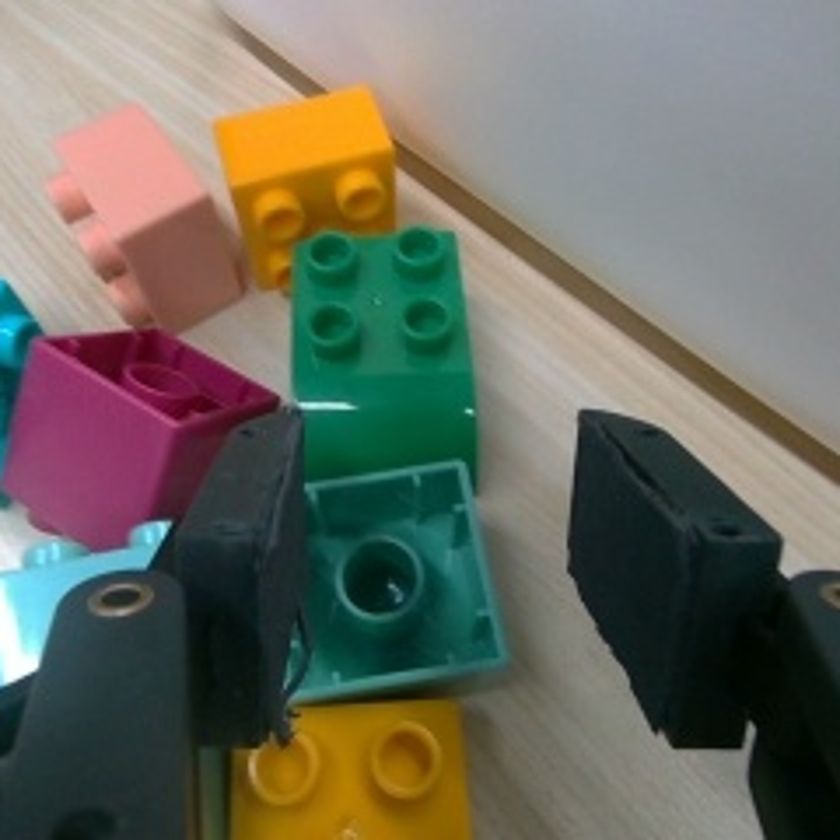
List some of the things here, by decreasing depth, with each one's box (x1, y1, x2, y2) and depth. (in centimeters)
1. orange toy block: [214, 88, 396, 290]; 13.8 cm
2. pink toy block: [49, 105, 245, 332]; 13.7 cm
3. teal toy block: [290, 228, 480, 483]; 13.2 cm
4. teal toy block: [290, 462, 508, 704]; 12.1 cm
5. pink toy block: [0, 329, 280, 553]; 11.9 cm
6. orange toy block: [231, 700, 472, 840]; 10.0 cm

